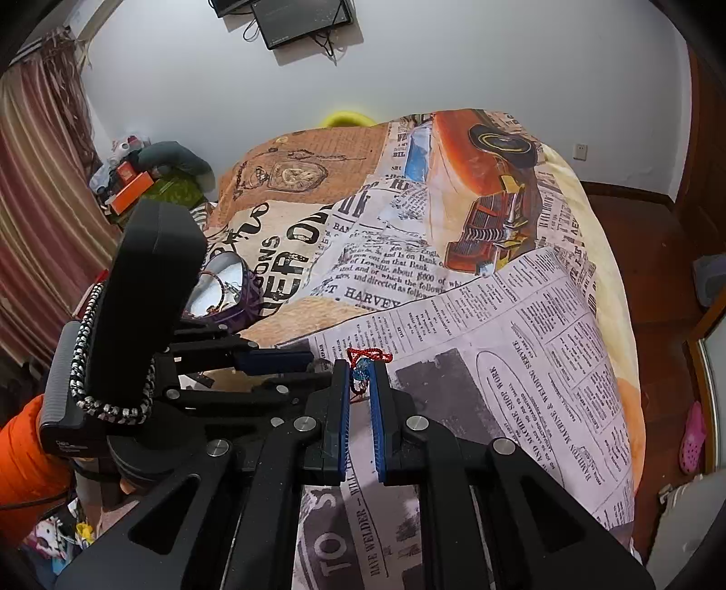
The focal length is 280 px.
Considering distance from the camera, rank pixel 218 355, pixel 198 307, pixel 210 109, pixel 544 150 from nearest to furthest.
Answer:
pixel 218 355
pixel 198 307
pixel 544 150
pixel 210 109

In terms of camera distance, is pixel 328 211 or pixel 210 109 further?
pixel 210 109

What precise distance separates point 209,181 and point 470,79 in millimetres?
1607

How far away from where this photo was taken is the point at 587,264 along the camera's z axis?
253 millimetres

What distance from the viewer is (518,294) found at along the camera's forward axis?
0.23 m

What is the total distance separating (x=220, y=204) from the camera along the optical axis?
21.60 inches

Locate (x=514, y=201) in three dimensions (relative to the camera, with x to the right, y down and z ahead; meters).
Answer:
(0.256, -0.157, 0.375)

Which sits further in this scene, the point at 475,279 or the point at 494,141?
the point at 494,141

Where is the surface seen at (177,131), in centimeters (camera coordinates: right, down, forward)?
(-109.3, -104.2, 124.4)

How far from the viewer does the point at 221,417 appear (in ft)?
0.38

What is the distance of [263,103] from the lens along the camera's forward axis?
1.12 m

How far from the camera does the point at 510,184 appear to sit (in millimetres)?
391

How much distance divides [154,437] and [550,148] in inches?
26.31

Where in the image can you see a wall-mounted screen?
(302, 18)

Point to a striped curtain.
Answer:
[32,218]

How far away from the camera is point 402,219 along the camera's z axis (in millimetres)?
362

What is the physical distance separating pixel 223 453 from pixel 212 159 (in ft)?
5.96

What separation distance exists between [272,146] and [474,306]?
647 mm

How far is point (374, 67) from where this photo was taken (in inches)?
36.33
